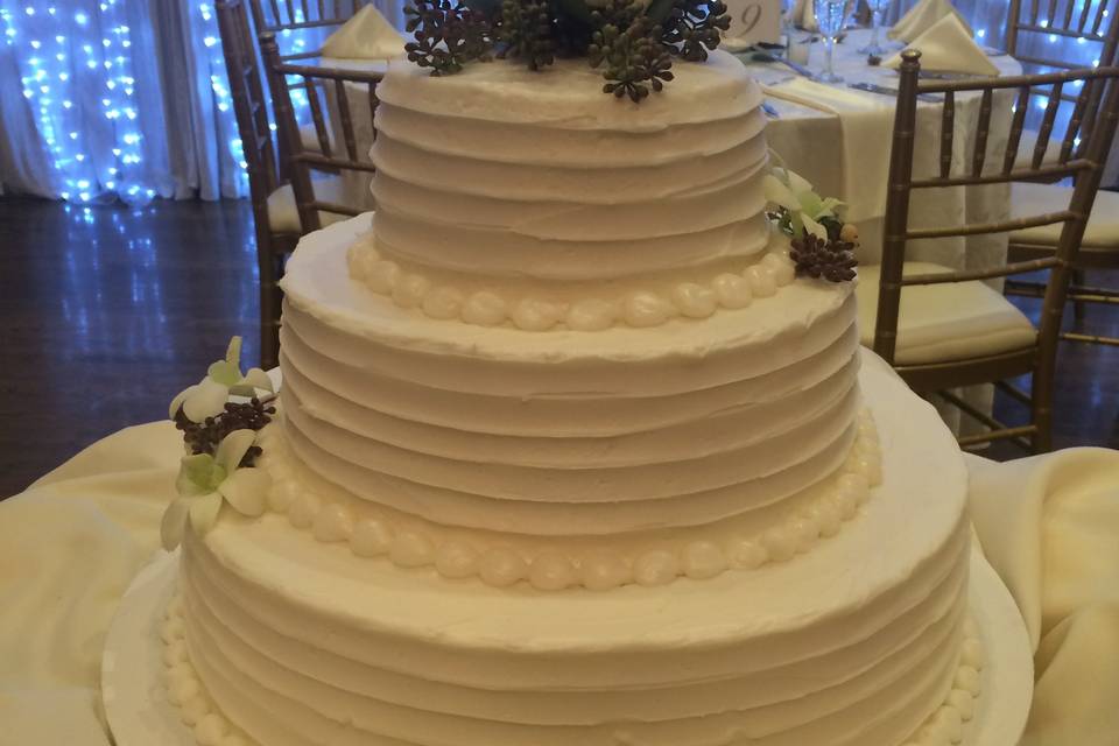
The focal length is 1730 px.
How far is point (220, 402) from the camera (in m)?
0.874
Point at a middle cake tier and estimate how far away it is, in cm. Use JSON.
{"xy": [569, 431], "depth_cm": 75.3}
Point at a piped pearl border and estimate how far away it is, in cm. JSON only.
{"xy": [575, 563], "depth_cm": 76.7}
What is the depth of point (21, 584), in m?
0.991
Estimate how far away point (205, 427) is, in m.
0.856
